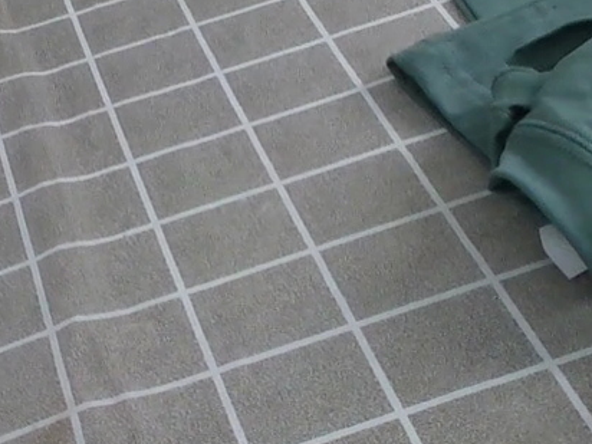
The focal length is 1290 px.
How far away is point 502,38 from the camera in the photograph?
0.509m

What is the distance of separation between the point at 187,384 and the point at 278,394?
30 mm

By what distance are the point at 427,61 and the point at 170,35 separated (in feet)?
0.399

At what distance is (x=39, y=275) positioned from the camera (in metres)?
0.457

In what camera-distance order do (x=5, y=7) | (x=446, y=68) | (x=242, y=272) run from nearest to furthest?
(x=242, y=272), (x=446, y=68), (x=5, y=7)

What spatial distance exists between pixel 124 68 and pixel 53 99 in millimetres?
33

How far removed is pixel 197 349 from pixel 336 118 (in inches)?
4.81

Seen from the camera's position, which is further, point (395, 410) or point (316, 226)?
point (316, 226)

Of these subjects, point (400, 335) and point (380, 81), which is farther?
point (380, 81)

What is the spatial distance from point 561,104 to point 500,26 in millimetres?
93

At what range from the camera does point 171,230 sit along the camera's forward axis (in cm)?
46.6

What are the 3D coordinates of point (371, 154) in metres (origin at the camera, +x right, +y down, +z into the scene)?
(0.027, -0.025, 0.481)

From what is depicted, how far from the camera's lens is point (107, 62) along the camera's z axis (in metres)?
0.550

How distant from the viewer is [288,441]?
38.9 cm

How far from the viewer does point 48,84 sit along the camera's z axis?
0.546 metres

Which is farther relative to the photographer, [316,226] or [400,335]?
[316,226]

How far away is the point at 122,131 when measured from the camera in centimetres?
51.3

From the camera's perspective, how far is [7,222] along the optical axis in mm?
482

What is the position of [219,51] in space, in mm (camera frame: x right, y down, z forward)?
(-32, -72, 545)

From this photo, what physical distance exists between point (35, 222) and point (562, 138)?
19.2cm

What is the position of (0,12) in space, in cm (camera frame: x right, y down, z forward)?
(-13.7, -9.8, 59.4)

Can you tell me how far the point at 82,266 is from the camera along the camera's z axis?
1.497 ft

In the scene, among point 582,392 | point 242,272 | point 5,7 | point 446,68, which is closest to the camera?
point 582,392
